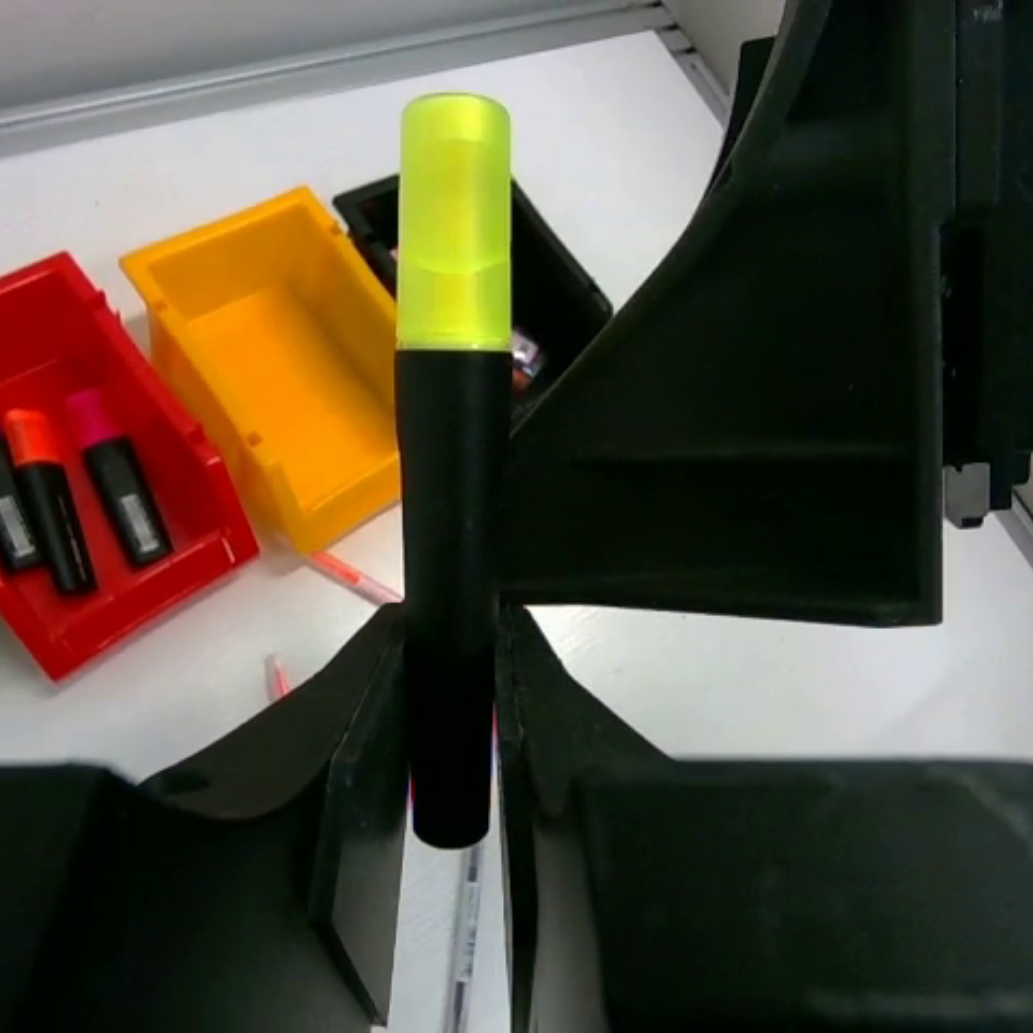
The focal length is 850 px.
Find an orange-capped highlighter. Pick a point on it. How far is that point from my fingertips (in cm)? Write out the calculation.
Where the fingertips would meet: pixel (449, 622), depth ≈ 14.9 cm
Orange-capped highlighter: pixel (41, 483), depth ≈ 44.1 cm
Ahead = object depth − fingertip depth = 44.1 − 14.9 = 29.2 cm
Right of the fingertips ≈ -22.8 cm
Down from the fingertips ≈ -3.7 cm
Straight-line distance = √(ahead² + right² + down²) = √(29.2² + (-22.8)² + (-3.7)²) = 37.2 cm
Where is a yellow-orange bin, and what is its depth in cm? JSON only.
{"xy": [272, 321], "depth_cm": 53.9}
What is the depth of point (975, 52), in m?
0.10
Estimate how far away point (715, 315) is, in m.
0.12
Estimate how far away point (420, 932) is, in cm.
44.3
